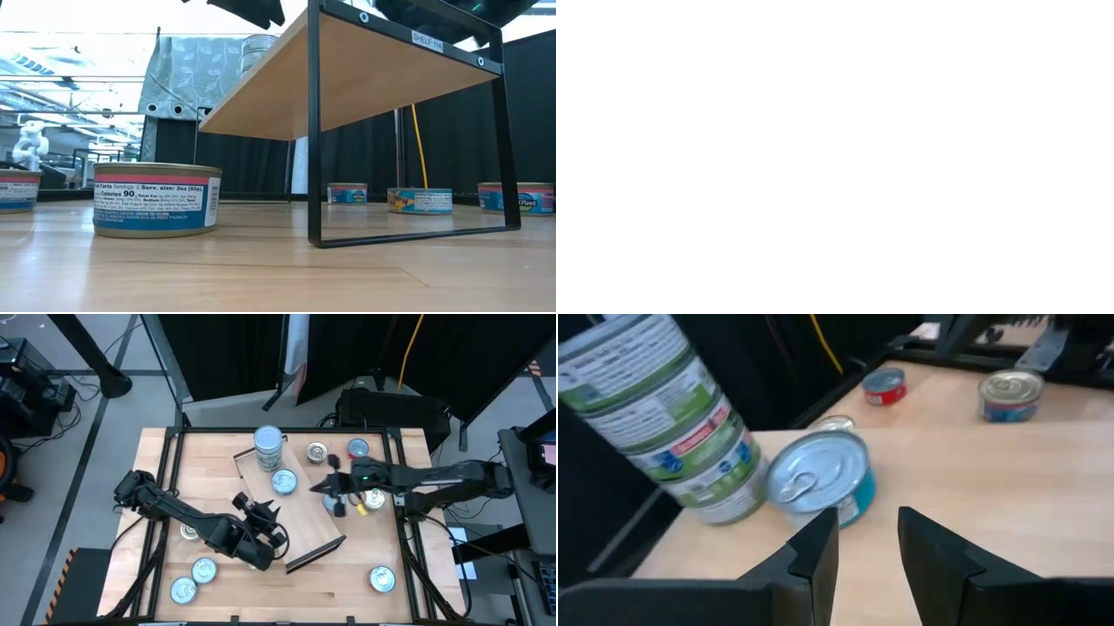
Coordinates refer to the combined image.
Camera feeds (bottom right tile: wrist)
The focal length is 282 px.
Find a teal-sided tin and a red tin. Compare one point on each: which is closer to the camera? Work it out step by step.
Teal-sided tin: pixel (819, 479), depth ~ 20.8 cm
Red tin: pixel (886, 383), depth ~ 55.3 cm
Depths: 20.8 < 55.3
Closer to the camera: teal-sided tin
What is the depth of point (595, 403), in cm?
15.6
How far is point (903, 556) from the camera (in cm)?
9.7
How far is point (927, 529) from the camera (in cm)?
8.3
